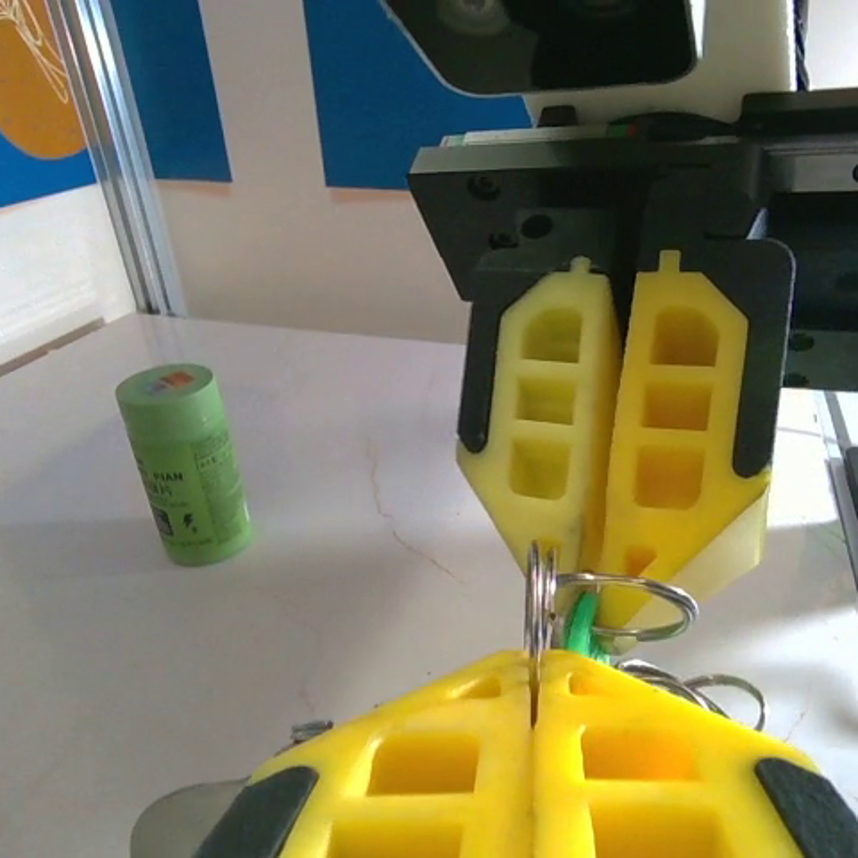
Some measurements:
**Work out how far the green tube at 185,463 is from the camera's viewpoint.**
Approximately 14.6 inches

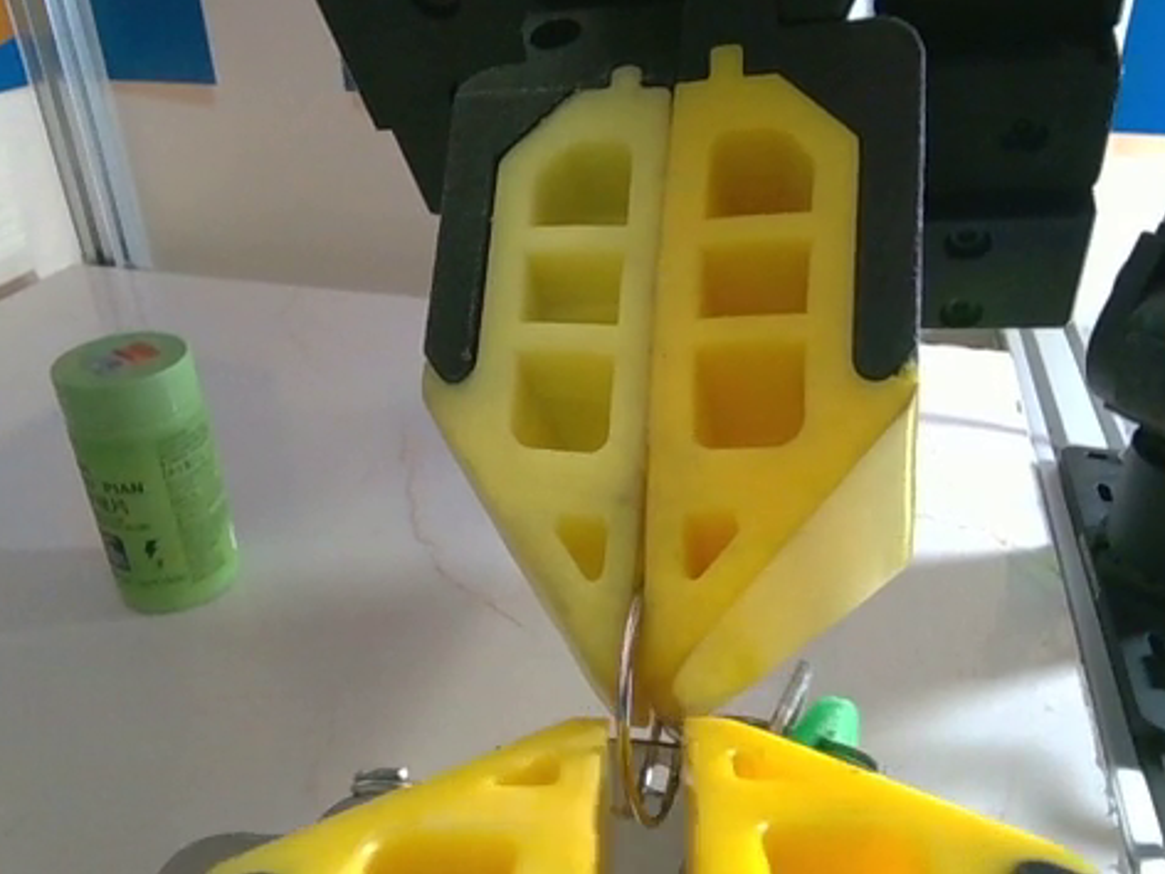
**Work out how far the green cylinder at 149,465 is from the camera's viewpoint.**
Approximately 14.5 inches

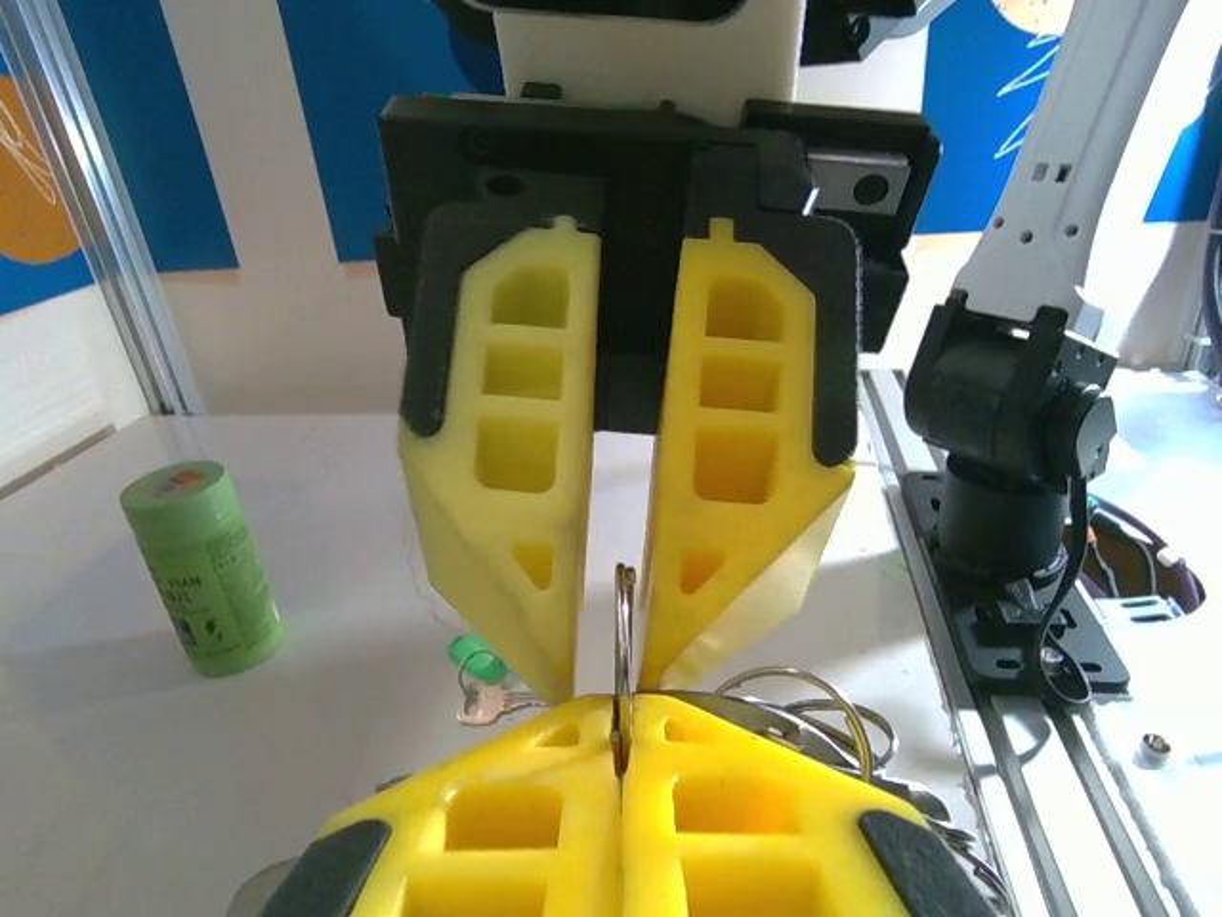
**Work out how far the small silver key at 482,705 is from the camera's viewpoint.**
Approximately 14.5 inches

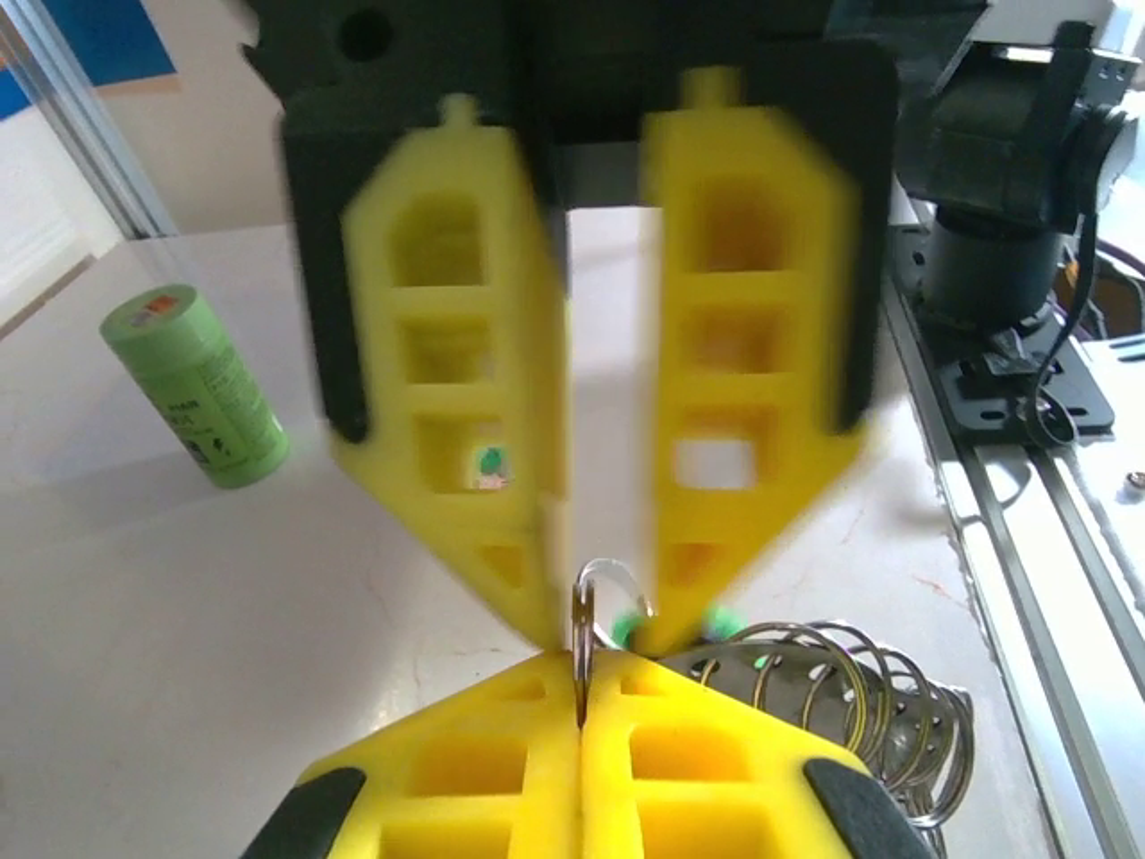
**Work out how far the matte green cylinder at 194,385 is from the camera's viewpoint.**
Approximately 14.0 inches

